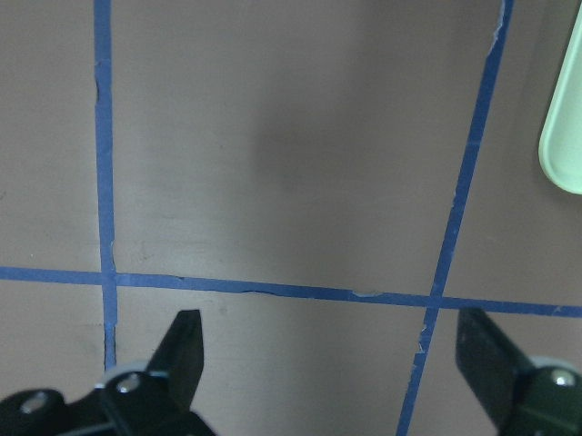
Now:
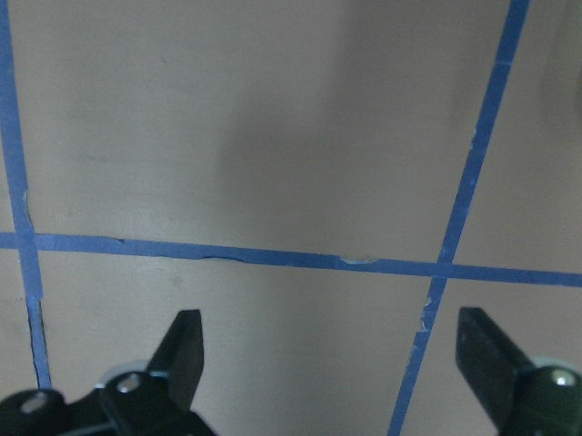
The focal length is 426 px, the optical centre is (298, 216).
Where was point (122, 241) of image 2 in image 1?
[182, 278]
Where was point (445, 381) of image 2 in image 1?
[441, 397]
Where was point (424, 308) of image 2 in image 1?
[421, 333]
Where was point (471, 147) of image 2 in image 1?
[452, 205]
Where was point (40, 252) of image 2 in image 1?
[119, 287]
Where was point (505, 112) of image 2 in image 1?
[477, 178]
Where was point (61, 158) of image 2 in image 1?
[141, 216]
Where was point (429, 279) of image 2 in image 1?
[424, 309]
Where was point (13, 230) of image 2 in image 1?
[99, 270]
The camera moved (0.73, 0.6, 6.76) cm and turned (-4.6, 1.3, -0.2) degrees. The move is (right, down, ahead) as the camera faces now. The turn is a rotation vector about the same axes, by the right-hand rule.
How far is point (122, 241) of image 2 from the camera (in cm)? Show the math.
Same point in image 1: (182, 278)
Lens distortion: small
Corrected for the turn = (182, 278) rotated by (4.6, -1.3, 0.2) degrees = (172, 243)
Disparity in x = 172 - 122 = 50 px
Pixels from centre = 172 - 298 = -126 px
Depth = (focal length × move right - pixels from centre × move ahead) / disparity = (426 × 0.73 - (-126) × 6.76) / 50 = (310.98 - (-851.76)) / 50 = 1162.74 / 50 = 23.3 cm
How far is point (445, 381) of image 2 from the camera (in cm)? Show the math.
Same point in image 1: (441, 397)
Lens distortion: small
Corrected for the turn = (441, 397) rotated by (4.6, -1.3, 0.2) degrees = (426, 357)
Disparity in y = 357 - 381 = -24 px
Pixels from centre = 357 - 216 = 141 px
Depth = (focal length × move down - pixels from centre × move ahead) / disparity = (426 × 0.6 - 141 × 6.76) / (-24) = (255.6 - 953.16) / (-24) = -697.56 / (-24) = 29.1 cm
